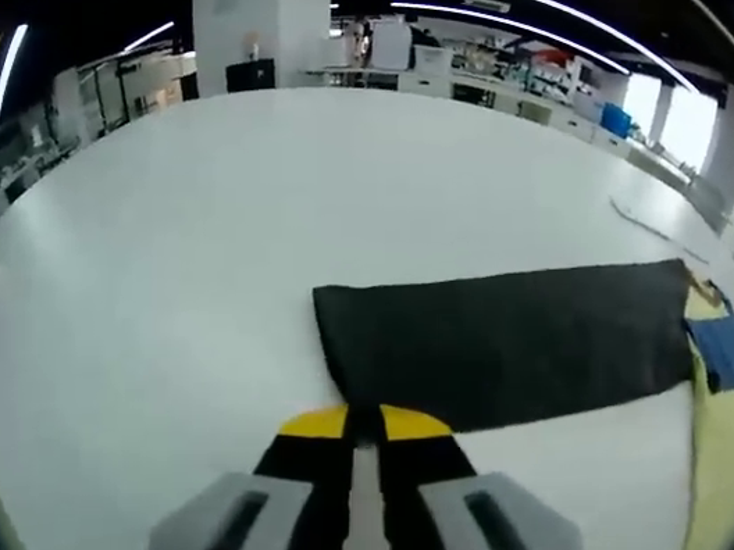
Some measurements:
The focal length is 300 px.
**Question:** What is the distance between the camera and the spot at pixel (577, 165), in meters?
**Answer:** Around 0.452 m.

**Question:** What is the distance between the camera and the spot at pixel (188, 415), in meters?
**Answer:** Around 0.114 m.

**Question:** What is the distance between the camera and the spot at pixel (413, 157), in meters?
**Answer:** Around 0.358 m.

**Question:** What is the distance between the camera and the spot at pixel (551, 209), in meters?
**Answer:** Around 0.286 m.

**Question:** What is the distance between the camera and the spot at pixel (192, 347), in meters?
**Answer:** Around 0.143 m.

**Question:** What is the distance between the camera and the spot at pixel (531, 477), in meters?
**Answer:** Around 0.097 m.

